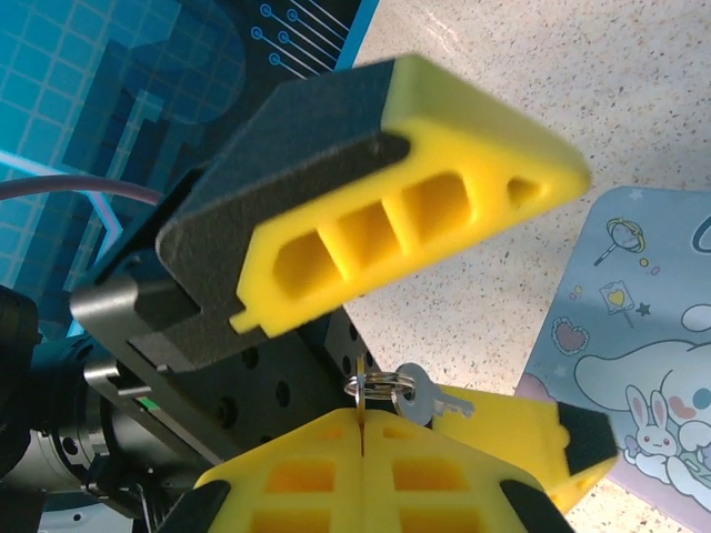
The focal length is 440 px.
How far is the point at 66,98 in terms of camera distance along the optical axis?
1.798 ft

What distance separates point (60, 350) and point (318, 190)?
13.4cm

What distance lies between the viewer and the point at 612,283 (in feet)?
0.661

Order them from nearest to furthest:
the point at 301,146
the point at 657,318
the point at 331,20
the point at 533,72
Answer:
the point at 301,146, the point at 657,318, the point at 533,72, the point at 331,20

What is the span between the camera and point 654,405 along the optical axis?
0.574 ft

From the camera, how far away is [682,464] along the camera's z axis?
0.534ft

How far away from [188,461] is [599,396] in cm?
17.2

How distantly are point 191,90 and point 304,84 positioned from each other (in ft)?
2.056

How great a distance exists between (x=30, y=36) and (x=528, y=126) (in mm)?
664

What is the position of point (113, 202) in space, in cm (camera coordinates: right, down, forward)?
(-34.0, -9.6, 60.3)

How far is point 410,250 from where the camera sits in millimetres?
69

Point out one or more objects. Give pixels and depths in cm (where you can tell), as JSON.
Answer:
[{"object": "thin wire ring", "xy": [374, 386]}, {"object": "pale blue cartoon-printed tin", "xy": [650, 378], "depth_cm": 17.9}]

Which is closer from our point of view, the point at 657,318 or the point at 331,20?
the point at 657,318

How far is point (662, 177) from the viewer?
270 mm

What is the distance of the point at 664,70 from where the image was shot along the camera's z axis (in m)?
0.289

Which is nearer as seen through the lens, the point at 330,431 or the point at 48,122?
the point at 330,431

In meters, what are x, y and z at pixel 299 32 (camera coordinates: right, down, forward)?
(-0.091, -0.378, 0.685)

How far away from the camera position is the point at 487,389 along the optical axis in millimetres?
319
